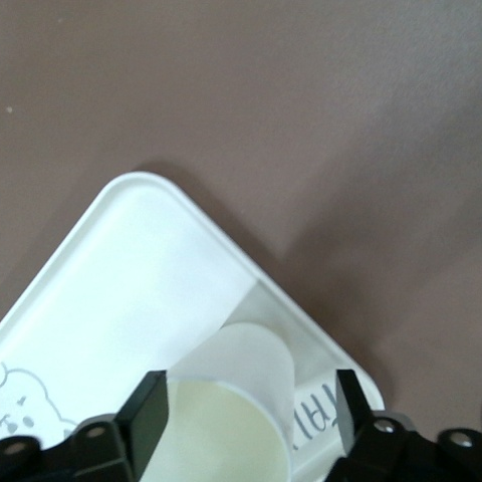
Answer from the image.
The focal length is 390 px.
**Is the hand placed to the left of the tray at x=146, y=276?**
no

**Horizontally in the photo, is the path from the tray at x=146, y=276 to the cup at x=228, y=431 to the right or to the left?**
right

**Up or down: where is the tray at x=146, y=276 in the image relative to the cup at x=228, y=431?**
up

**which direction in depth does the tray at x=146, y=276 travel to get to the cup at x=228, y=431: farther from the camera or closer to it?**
closer

